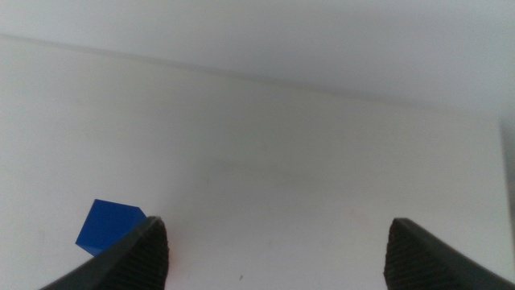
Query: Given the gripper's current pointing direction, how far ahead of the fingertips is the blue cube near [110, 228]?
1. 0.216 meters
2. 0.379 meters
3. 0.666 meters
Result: 1.
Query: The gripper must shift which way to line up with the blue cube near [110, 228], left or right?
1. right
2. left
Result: 2.
